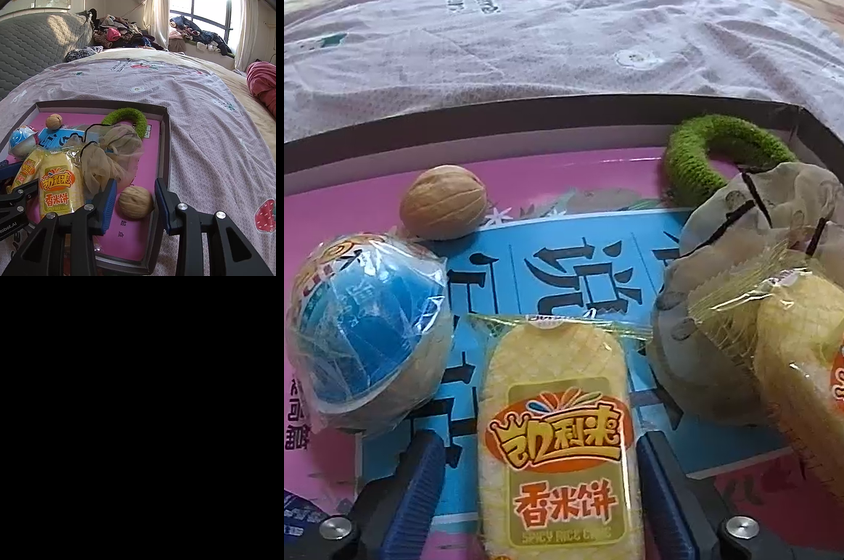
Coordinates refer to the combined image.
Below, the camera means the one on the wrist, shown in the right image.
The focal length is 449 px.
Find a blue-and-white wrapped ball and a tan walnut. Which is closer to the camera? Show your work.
Blue-and-white wrapped ball: at (369, 335), depth ≈ 9.6 cm
Tan walnut: at (443, 205), depth ≈ 16.3 cm
Comparison: 9.6 < 16.3
Closer to the camera: blue-and-white wrapped ball
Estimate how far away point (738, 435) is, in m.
0.132
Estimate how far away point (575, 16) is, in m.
0.330
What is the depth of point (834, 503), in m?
0.116
